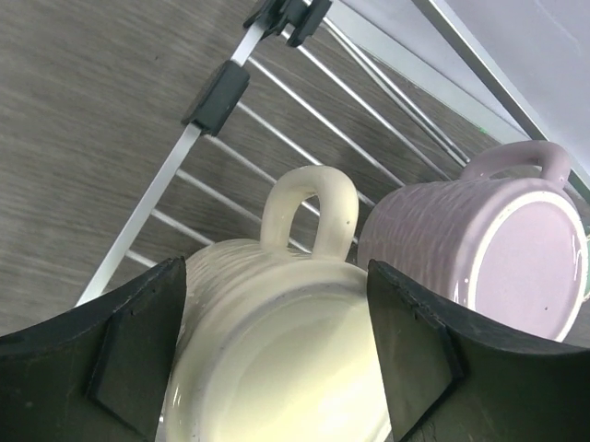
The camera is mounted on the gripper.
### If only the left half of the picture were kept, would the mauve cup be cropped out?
yes

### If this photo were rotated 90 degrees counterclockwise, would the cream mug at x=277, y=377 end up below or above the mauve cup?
below

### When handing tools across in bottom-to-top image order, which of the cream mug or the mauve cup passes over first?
the cream mug

